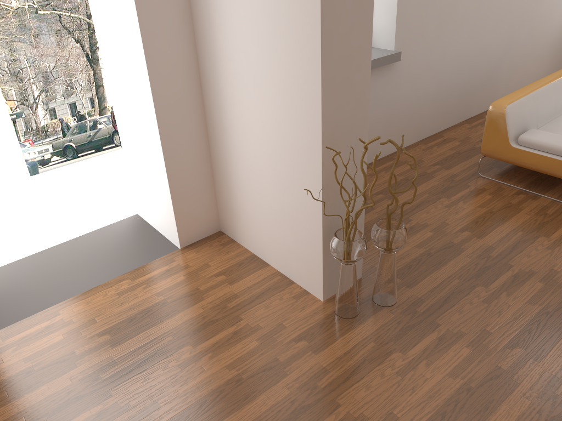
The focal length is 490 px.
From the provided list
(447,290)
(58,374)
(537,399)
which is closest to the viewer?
(537,399)

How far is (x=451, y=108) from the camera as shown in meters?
5.22

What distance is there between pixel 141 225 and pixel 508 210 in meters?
2.95

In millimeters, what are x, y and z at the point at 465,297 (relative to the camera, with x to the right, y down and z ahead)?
(1112, 524, 2931)

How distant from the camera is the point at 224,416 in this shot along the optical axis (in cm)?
229

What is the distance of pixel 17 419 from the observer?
7.68 feet

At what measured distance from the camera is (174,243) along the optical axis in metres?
3.59

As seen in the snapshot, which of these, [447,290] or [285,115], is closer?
[285,115]

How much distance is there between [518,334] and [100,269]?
3088 mm

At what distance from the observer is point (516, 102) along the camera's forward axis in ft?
13.1

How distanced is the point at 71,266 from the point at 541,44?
5.89 metres

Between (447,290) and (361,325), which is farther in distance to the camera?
(447,290)

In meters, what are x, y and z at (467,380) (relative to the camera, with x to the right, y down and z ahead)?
(0.92, 0.84, 2.41)

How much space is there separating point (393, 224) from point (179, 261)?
1.51 m

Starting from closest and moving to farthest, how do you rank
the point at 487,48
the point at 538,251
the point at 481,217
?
the point at 538,251
the point at 481,217
the point at 487,48

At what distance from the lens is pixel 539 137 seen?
3891 millimetres

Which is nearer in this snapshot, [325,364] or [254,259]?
[325,364]

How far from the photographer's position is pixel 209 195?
353 cm

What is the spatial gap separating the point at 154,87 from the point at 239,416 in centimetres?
193

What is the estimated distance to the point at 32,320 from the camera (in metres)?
2.94

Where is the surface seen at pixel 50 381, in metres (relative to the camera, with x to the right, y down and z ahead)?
(-1.20, 0.89, 2.53)

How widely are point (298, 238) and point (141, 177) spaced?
1.42 m

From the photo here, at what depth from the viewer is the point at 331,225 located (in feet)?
8.97
